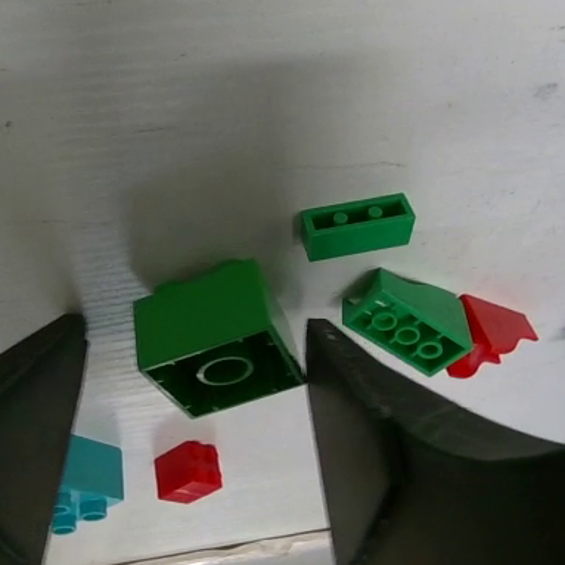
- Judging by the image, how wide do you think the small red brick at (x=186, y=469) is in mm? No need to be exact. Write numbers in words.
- Twenty-four millimetres.
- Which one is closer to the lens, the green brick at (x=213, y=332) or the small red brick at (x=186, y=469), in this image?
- The green brick.
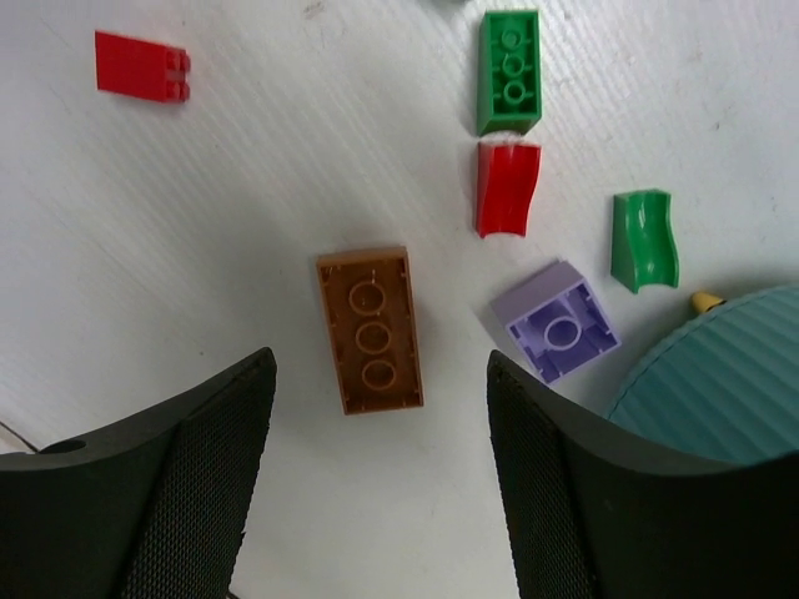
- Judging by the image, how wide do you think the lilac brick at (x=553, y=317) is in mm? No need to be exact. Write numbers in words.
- Thirty-one millimetres.
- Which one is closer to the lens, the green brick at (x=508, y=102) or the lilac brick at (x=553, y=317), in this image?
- The green brick.
